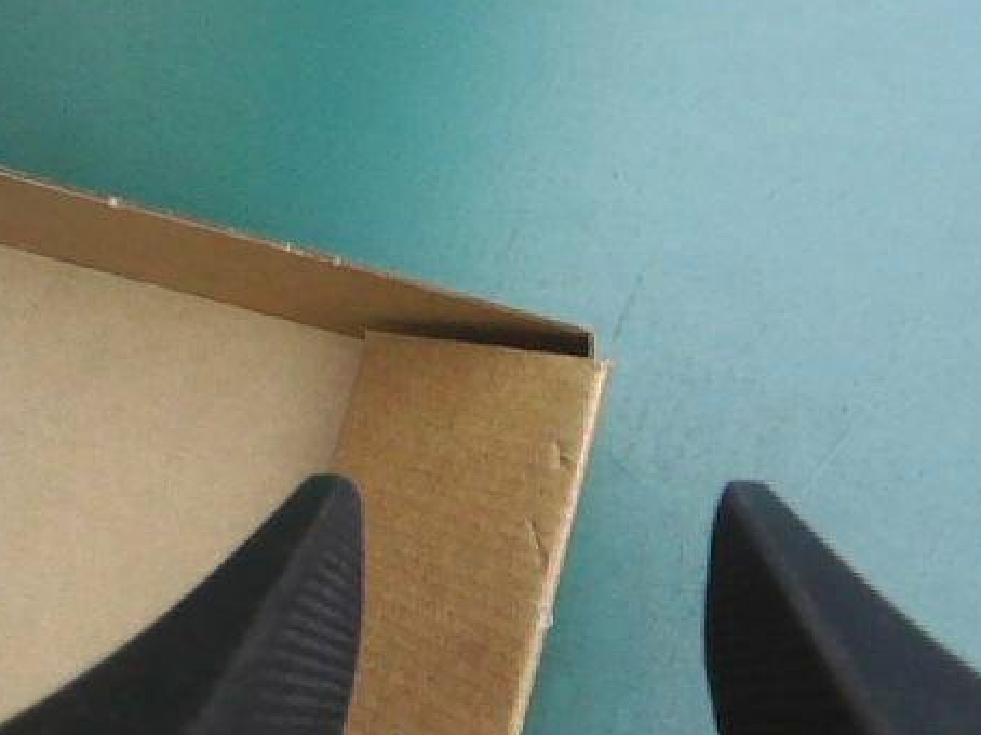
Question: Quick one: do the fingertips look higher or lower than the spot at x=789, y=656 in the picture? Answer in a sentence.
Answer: The fingertips are higher in the picture.

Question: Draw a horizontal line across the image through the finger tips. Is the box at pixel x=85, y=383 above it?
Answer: Yes.

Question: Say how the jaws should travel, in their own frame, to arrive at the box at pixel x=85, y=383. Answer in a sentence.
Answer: Go 151 mm to the left, 90 mm down and 224 mm forward.

